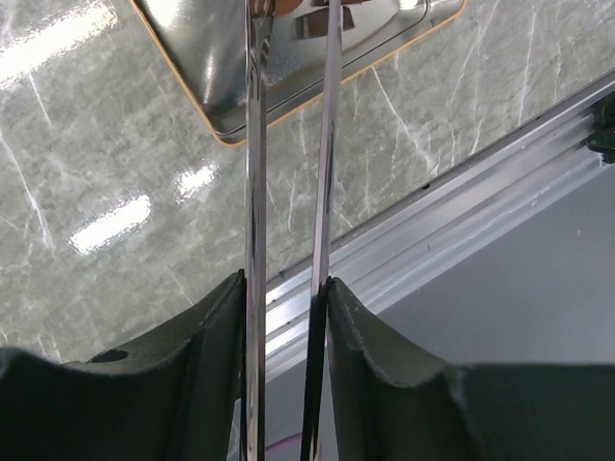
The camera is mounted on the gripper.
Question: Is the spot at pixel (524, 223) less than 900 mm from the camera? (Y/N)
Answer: Y

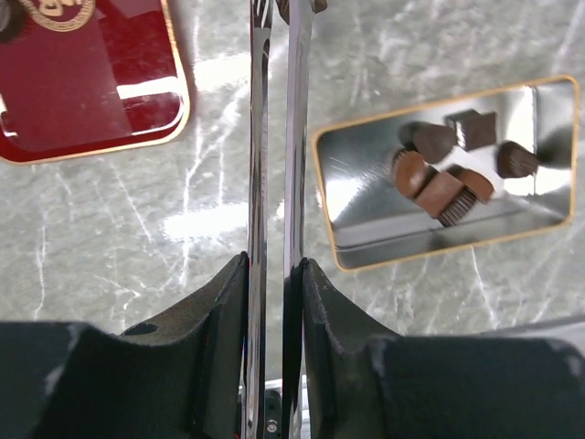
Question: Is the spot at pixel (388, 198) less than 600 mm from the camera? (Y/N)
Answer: Y

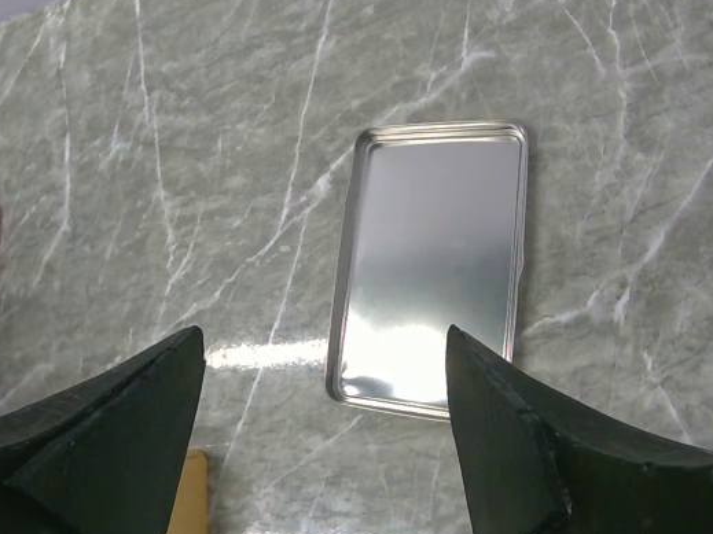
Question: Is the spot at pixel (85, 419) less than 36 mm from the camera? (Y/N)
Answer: N

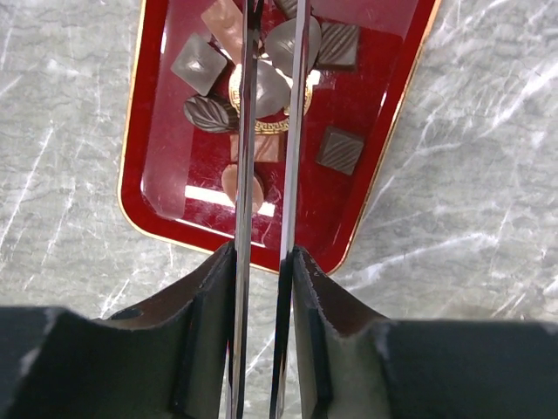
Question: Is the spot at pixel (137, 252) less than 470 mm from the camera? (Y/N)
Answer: Y

